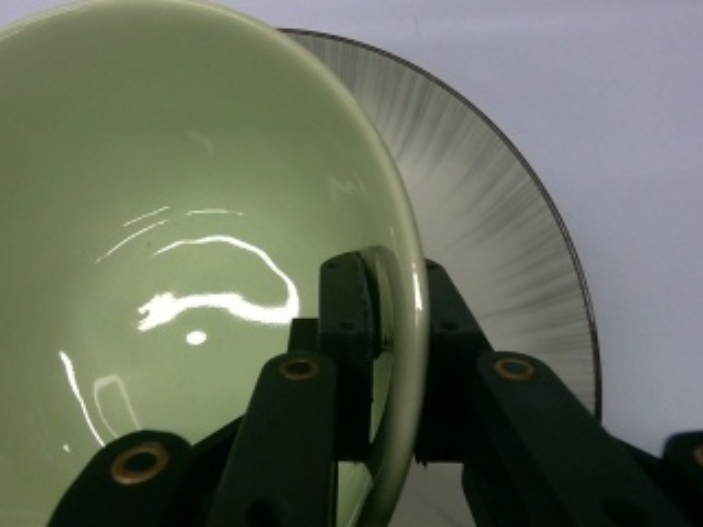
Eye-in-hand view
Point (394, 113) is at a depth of 13 centimetres.
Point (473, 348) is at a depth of 7 centimetres.
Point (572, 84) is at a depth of 14 centimetres.
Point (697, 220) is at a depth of 13 centimetres.
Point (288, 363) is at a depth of 7 centimetres.
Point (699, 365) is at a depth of 12 centimetres.
